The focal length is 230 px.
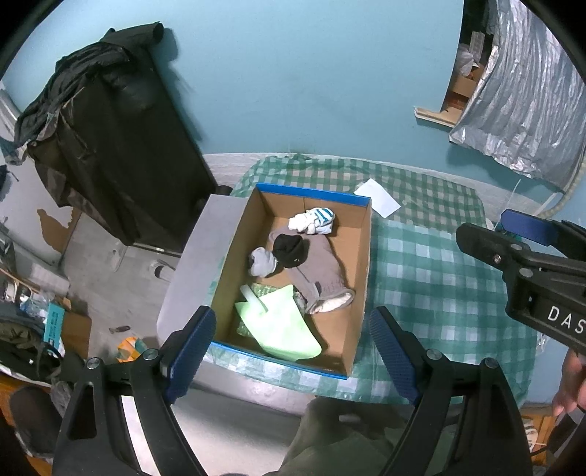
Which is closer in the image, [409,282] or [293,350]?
[293,350]

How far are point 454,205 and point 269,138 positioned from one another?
3.037 feet

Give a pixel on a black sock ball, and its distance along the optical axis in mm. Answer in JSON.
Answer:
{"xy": [289, 249], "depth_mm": 396}

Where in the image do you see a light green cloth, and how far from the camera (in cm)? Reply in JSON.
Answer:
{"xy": [281, 326], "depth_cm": 35.9}

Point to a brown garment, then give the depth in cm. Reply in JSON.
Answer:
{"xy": [322, 275], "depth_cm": 39.1}

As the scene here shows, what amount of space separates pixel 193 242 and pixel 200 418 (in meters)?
0.648

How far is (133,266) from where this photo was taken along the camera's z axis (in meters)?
1.332

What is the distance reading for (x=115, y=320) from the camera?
1.163m

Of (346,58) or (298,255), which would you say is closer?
(298,255)

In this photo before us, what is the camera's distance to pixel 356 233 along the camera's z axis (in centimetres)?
47.5

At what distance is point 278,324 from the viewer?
1.189 ft

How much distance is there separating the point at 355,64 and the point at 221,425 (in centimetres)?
133.1

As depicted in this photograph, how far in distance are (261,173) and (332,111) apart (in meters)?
0.443

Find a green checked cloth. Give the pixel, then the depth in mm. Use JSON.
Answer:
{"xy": [439, 278], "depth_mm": 409}

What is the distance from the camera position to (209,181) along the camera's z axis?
1.206 m

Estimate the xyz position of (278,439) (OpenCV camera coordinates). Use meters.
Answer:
(-0.045, 0.679, 0.570)

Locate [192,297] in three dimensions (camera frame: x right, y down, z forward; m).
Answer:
(-0.217, 0.111, 0.447)

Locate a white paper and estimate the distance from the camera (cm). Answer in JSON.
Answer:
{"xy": [377, 198], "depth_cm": 89.1}

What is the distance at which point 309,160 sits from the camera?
98.4 centimetres

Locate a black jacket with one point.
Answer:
(109, 139)

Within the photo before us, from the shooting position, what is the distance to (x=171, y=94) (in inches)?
28.28

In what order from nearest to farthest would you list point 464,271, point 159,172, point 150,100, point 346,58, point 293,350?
point 293,350
point 464,271
point 346,58
point 150,100
point 159,172

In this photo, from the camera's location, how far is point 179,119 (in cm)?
82.5
